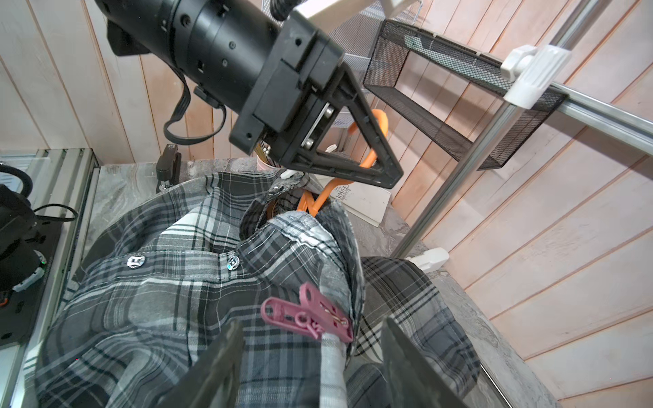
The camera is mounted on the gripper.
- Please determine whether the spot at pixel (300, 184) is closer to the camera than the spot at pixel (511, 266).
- yes
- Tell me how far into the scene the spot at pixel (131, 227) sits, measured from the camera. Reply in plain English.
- Somewhere near 8.5in.
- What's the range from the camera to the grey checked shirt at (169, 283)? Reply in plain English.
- Its depth is about 7.2in.
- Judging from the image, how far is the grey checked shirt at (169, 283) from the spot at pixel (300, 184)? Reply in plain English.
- That's roughly 5.2in.
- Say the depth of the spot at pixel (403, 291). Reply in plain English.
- I'd say 10.1in.
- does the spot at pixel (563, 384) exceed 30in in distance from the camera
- no
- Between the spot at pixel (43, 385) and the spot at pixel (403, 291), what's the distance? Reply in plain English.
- My estimate is 11.8in.
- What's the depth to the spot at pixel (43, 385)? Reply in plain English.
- The spot at pixel (43, 385) sits about 5.9in away.
